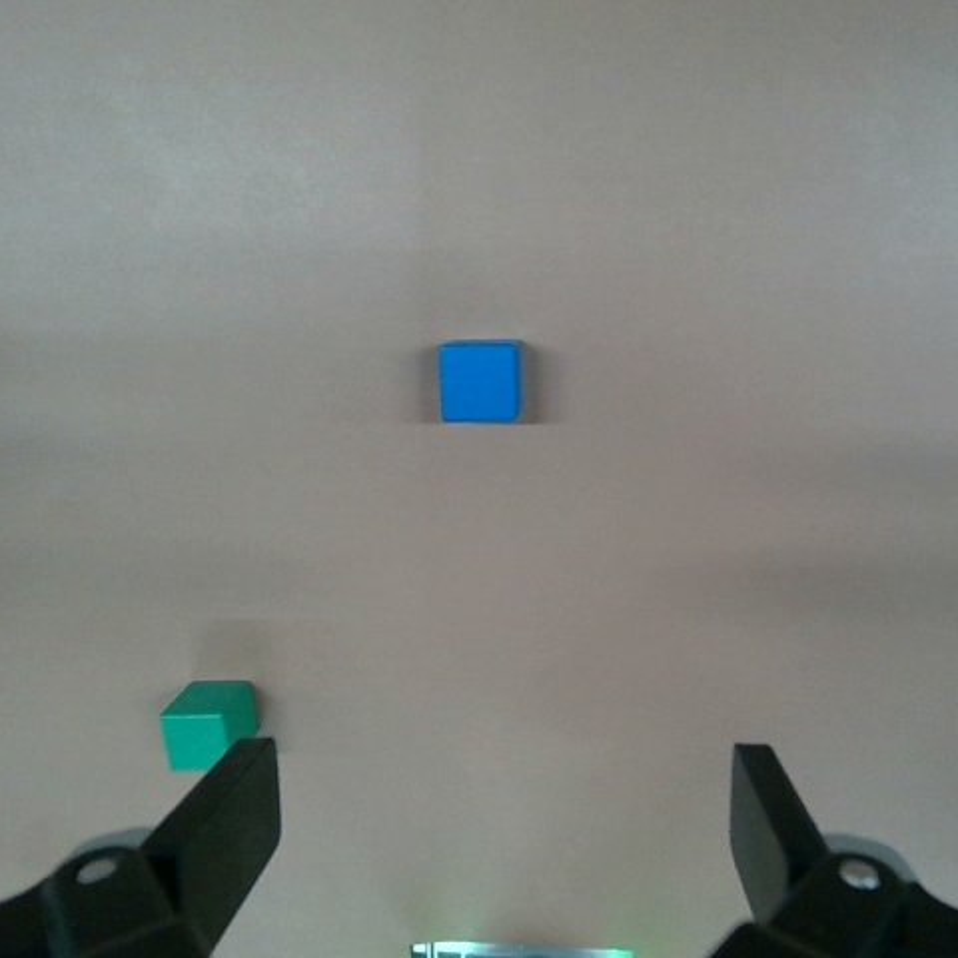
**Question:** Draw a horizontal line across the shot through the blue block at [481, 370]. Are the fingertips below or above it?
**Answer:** Below.

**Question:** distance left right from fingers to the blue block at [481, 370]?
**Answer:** 3.9 cm left.

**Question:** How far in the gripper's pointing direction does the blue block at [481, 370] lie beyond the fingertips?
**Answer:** 34.7 cm.

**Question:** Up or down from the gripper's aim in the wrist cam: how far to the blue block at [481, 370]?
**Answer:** 9.2 cm up.

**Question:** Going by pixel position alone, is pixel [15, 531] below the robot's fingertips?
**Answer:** No.

